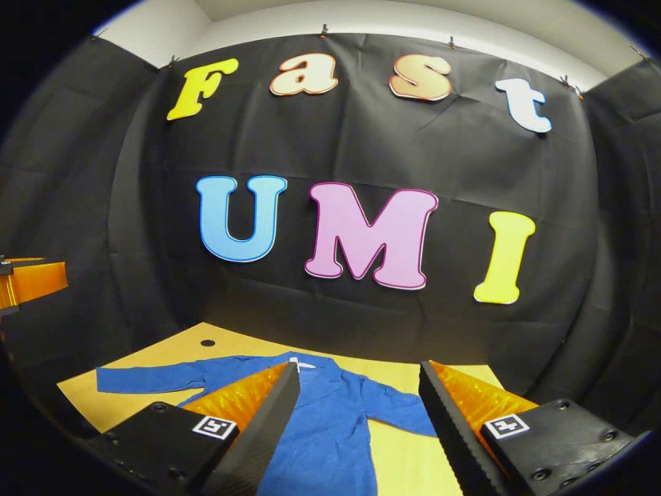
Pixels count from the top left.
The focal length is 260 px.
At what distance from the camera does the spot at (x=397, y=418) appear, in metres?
0.461 m
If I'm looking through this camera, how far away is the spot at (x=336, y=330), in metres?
0.791 m
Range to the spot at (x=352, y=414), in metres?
0.468 m
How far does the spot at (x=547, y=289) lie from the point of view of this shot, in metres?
0.596 m
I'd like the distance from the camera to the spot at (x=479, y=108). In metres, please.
0.577 m
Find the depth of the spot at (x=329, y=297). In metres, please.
0.771 m
